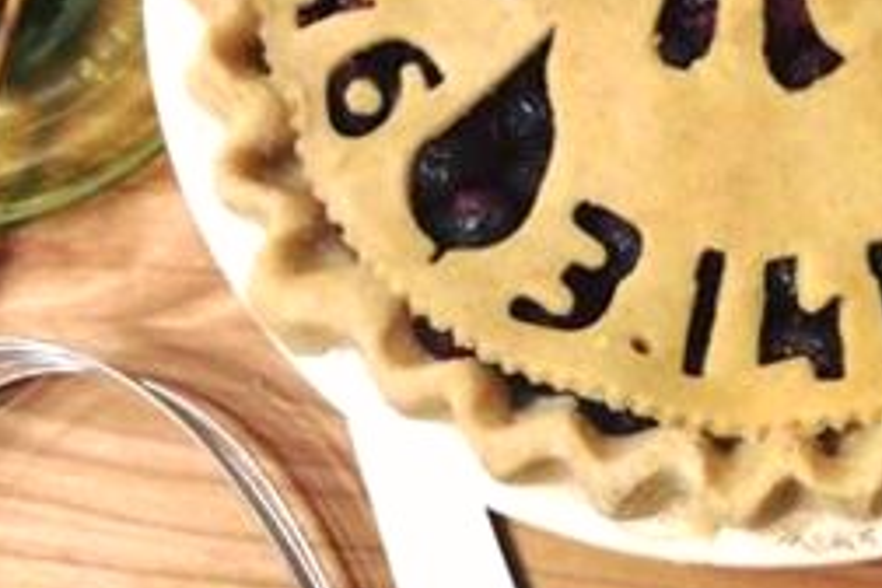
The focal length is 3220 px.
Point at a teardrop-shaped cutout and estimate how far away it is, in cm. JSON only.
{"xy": [488, 162], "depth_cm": 67.7}
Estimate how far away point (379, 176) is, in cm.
67.4
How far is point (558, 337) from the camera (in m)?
0.660
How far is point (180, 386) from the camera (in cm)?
71.7
